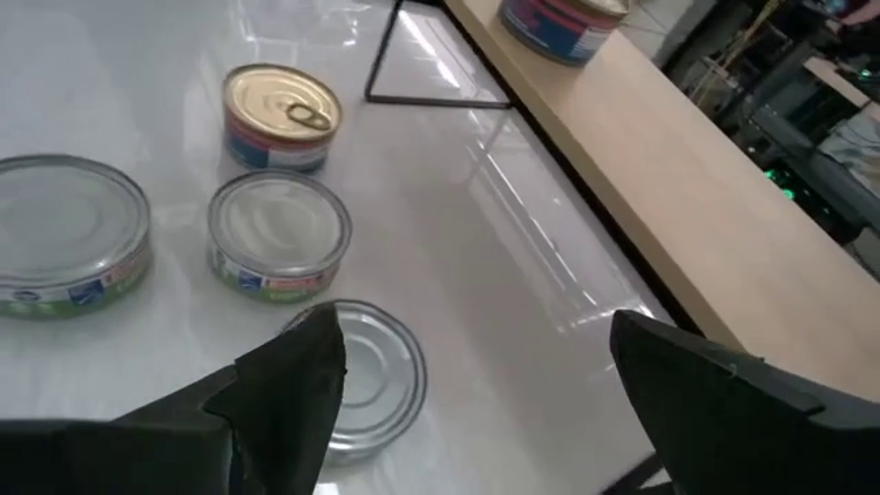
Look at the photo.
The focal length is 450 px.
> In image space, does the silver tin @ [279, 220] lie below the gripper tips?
No
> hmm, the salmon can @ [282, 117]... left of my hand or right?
Left
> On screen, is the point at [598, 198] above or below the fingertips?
Above
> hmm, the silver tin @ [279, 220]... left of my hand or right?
Left
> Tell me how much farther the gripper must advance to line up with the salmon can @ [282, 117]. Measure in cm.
About 24.1cm
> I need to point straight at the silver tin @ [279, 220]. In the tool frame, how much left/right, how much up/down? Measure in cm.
11.7cm to the left, 2.6cm down
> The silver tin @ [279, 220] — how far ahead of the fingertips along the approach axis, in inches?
About 6.9in
